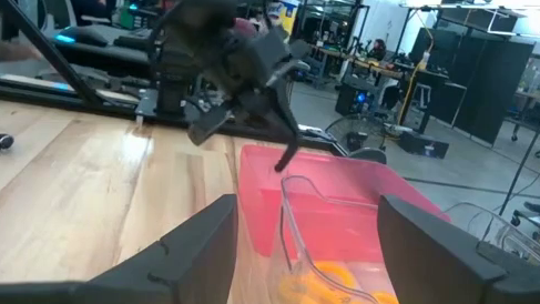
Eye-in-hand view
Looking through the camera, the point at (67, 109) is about 0.675 meters away.
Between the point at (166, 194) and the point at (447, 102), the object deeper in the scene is the point at (447, 102).
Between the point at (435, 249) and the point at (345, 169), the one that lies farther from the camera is the point at (345, 169).
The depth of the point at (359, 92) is 4.794 meters.
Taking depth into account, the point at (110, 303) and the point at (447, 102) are 5.668 meters apart.
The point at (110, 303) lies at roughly 0.038 meters from the camera.
